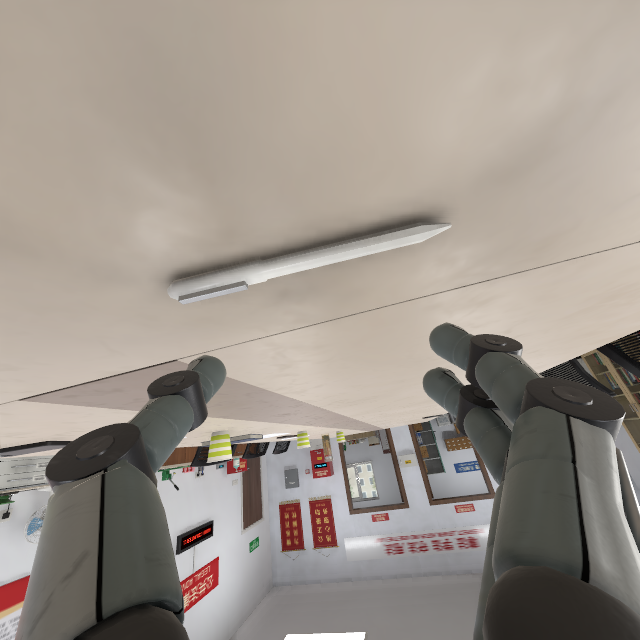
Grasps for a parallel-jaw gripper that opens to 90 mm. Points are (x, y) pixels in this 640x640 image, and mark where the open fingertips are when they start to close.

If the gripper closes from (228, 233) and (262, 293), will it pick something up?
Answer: Yes

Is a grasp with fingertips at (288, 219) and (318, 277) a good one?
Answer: Yes

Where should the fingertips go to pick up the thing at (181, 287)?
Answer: [[293, 233], [307, 272]]

